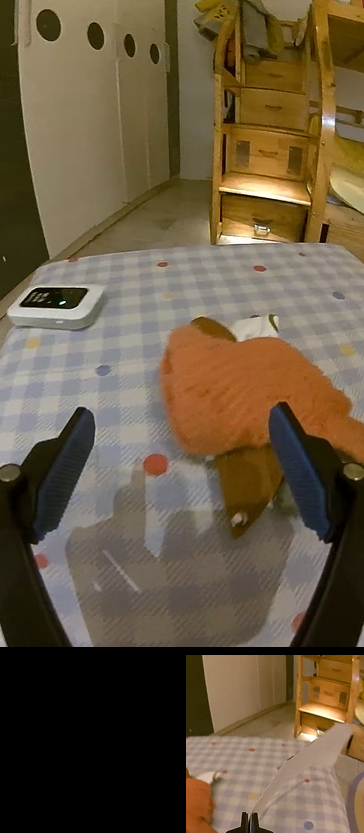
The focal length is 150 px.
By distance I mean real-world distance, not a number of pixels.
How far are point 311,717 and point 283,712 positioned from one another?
771mm

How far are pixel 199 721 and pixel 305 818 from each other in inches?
46.97

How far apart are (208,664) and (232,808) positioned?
124.1 cm

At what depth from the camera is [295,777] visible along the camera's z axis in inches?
11.11

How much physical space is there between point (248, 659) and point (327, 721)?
1.015 metres

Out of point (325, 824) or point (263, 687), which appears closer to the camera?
point (325, 824)

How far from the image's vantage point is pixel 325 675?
1666mm

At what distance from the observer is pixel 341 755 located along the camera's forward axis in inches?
46.96

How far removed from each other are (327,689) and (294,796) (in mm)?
1417

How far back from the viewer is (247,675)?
1527mm

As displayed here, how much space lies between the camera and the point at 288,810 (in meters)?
0.211

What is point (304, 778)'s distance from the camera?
0.917 feet

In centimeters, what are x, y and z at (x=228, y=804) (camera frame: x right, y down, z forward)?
(-7.0, 9.2, 21.5)

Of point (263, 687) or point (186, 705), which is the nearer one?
point (186, 705)

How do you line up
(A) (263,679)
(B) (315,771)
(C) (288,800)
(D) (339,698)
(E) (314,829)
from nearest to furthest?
(E) (314,829)
(C) (288,800)
(B) (315,771)
(D) (339,698)
(A) (263,679)

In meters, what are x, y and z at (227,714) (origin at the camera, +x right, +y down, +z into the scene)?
(-0.440, -0.301, 1.429)

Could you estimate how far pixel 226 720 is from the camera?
1433mm

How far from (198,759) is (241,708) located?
1343mm

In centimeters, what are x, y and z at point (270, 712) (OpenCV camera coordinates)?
(-4.5, -43.9, 210.0)

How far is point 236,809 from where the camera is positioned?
0.680ft

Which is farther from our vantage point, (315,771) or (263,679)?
(263,679)

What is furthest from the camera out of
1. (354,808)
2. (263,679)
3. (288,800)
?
(263,679)

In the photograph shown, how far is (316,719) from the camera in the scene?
137.5 centimetres
